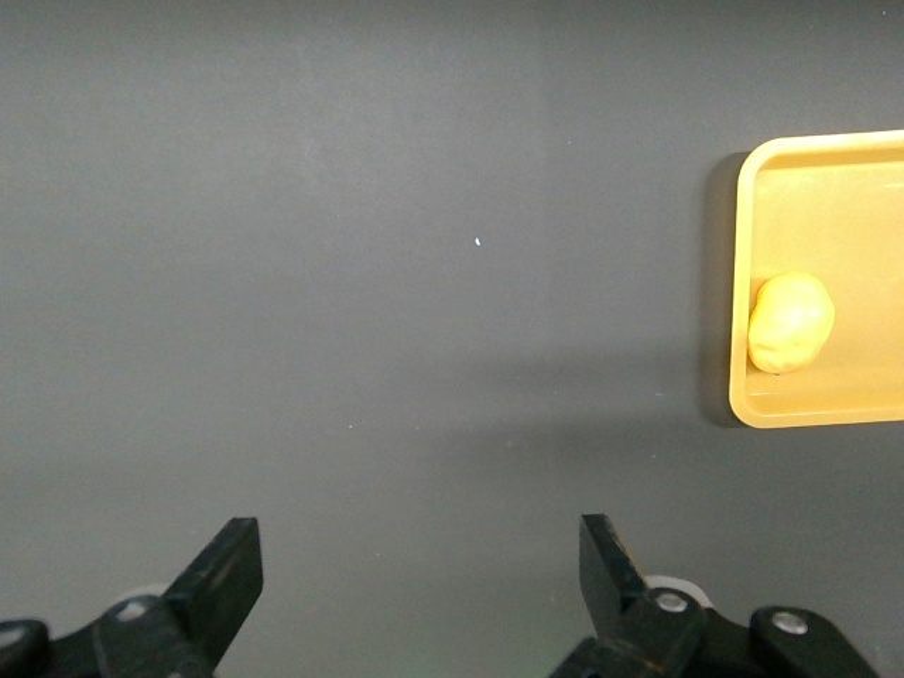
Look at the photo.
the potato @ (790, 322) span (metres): 0.10
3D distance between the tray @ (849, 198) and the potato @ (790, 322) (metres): 0.14
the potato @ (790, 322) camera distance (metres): 0.47
